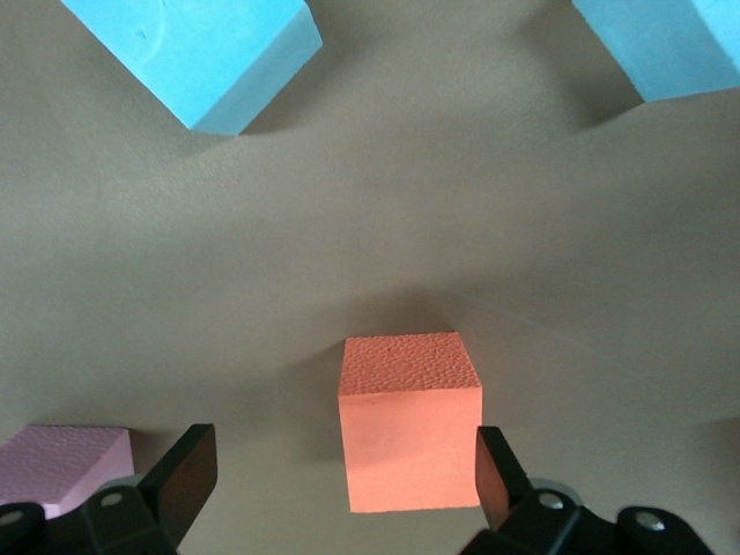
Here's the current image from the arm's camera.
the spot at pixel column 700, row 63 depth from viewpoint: 6 in
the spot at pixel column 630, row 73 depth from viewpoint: 8 in
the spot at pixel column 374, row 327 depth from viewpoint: 10 in
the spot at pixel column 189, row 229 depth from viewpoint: 9 in
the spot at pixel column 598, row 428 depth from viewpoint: 10 in
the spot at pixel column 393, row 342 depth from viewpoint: 9 in
